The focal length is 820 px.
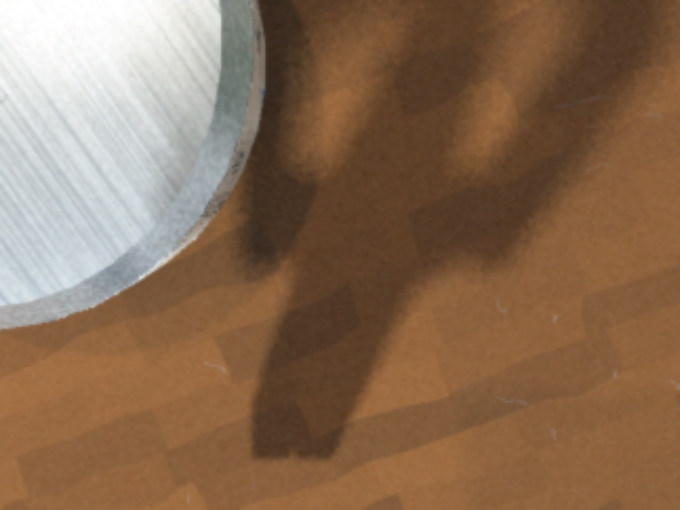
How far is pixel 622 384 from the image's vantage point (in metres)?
0.159

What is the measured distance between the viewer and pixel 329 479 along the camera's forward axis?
160 mm

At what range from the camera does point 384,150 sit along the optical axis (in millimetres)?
153

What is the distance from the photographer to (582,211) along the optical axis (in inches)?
6.12

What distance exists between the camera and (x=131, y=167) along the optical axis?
11.8cm

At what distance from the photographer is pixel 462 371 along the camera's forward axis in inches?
6.23

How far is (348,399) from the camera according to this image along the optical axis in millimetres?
158

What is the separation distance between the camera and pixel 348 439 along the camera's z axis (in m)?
0.159

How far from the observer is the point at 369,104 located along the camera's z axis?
0.152 meters
